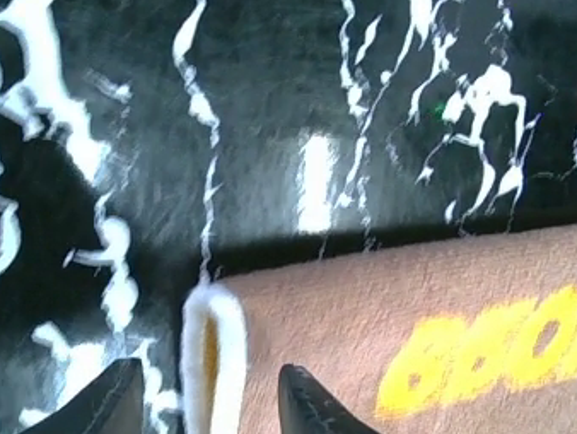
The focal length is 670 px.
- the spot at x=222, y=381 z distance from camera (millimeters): 162
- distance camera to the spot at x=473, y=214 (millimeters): 214
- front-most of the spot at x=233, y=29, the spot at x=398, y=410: spot at x=233, y=29
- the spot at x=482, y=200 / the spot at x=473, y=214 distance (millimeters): 5
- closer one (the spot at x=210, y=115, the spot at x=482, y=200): spot at x=210, y=115
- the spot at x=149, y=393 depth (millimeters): 174
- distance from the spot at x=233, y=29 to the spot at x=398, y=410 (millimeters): 119
